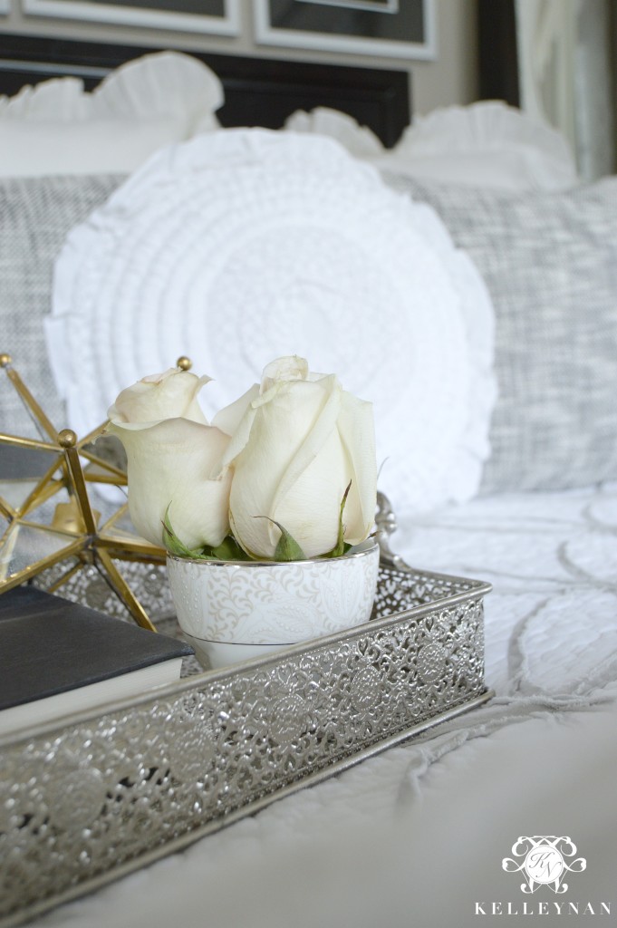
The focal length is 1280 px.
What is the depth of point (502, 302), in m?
1.246
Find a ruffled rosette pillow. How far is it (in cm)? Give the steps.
Position in the image: (284, 293)
Edge pixels: (76, 229), (488, 366)
Size in the image = sqrt((488 - 76)^2 + (366 - 229)^2) = 434 px
True size ≈ 37.9 cm
Depth = focal length * true size / size in the image = 1280 * 37.9 / 434 = 111.8 cm
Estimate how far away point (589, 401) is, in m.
1.276
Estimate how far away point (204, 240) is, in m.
1.071
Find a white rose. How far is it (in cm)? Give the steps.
Position in the image: (300, 461)
Edge pixels: (296, 357), (307, 555)
Size in the image = sqrt((307 - 296)^2 + (555 - 357)^2) = 198 px
True size ≈ 8.9 cm
Depth = focal length * true size / size in the image = 1280 * 8.9 / 198 = 57.5 cm
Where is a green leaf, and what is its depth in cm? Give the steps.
Position in the image: (342, 530)
Edge pixels: (337, 556), (350, 479)
Size in the image = sqrt((350 - 337)^2 + (556 - 479)^2) = 78 px
True size ≈ 3.6 cm
Depth = focal length * true size / size in the image = 1280 * 3.6 / 78 = 59.1 cm
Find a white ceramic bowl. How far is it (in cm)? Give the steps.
Position in the image: (269, 603)
Edge pixels: (178, 615), (375, 585)
Size in the image = sqrt((375 - 178)^2 + (615 - 585)^2) = 199 px
True size ≈ 8.9 cm
Depth = focal length * true size / size in the image = 1280 * 8.9 / 199 = 57.2 cm
